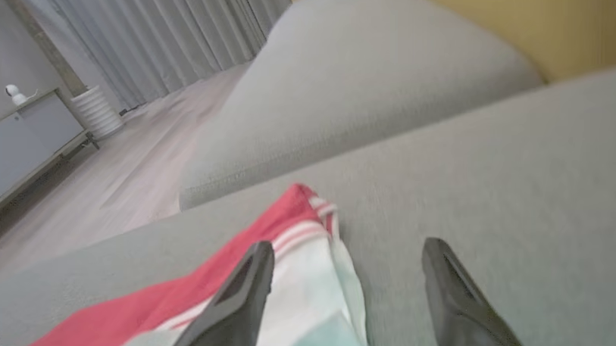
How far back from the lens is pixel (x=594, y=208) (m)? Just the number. 0.173
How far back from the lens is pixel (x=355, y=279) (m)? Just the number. 0.189
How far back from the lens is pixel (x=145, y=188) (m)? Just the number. 1.741
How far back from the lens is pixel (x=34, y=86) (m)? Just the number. 3.035
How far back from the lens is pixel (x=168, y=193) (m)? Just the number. 1.556
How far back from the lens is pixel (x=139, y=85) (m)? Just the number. 3.807
